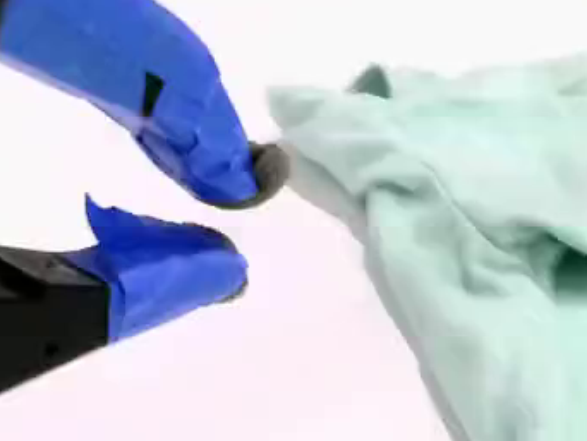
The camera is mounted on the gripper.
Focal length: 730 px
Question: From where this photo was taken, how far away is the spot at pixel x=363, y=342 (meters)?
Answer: about 0.188 meters

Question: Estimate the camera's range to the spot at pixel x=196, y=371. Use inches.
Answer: about 7.4 inches

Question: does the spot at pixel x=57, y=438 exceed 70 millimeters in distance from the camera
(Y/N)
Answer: Y

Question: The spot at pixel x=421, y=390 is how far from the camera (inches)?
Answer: about 6.5 inches

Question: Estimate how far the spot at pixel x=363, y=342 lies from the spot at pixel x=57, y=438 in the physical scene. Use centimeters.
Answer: about 7.8 centimeters

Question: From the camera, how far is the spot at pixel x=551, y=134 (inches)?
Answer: about 9.3 inches

